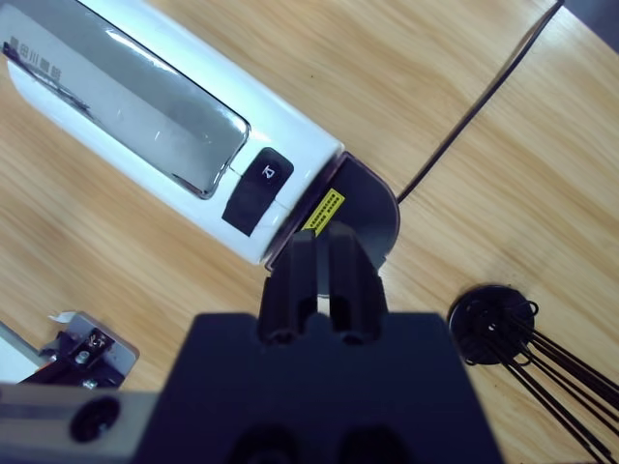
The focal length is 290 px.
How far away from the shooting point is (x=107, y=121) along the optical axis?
157 mm

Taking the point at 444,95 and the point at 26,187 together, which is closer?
the point at 444,95

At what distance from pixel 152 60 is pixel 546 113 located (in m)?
0.418

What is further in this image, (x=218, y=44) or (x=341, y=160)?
(x=218, y=44)

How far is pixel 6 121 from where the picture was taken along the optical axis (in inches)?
14.87

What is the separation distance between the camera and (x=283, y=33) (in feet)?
1.138

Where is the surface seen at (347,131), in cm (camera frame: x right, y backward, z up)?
(3.8, -36.0, 14.3)

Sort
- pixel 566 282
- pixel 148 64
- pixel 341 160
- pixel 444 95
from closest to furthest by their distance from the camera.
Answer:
pixel 148 64, pixel 341 160, pixel 444 95, pixel 566 282

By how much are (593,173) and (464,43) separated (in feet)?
0.744

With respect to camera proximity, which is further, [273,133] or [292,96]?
[292,96]

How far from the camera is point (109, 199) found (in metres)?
0.387

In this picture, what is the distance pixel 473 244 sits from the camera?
373 mm

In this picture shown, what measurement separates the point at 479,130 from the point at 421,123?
0.071 metres

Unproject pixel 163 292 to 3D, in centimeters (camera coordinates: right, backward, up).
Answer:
(-21.6, -40.4, -6.5)

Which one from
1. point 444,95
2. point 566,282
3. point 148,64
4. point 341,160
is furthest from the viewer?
point 566,282

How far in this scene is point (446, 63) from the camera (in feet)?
1.121

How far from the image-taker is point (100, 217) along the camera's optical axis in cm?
39.2

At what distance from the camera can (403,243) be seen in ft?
1.236

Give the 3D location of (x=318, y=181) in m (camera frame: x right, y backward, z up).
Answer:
(0.001, -0.206, 0.046)

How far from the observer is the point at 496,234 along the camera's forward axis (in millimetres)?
369

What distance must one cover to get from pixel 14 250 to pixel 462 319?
25.35 inches

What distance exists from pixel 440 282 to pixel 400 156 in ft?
0.570

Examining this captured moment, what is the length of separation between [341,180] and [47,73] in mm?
182
